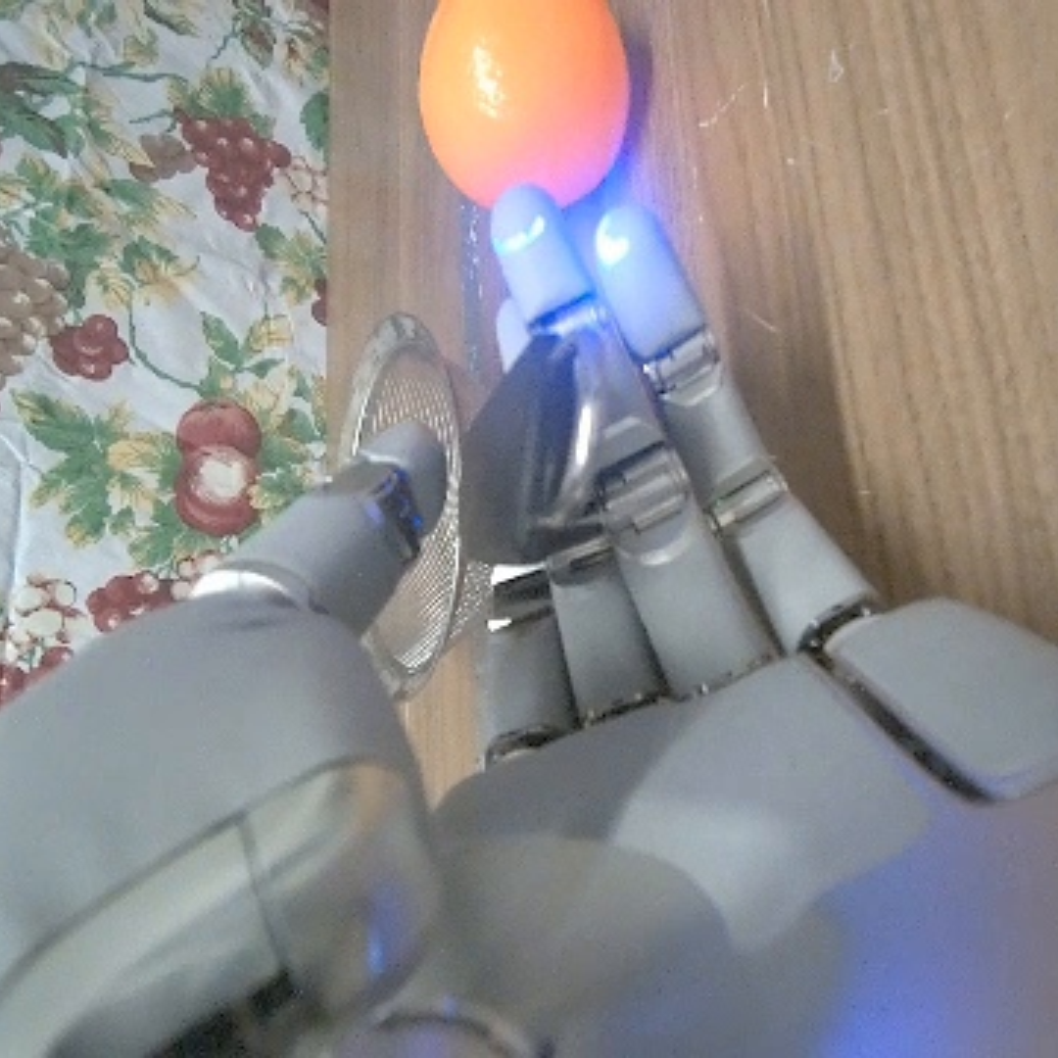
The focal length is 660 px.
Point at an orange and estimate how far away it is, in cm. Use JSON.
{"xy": [524, 57], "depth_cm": 20.6}
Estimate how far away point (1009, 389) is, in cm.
13.8
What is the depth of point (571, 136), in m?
0.221
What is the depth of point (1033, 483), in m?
0.134
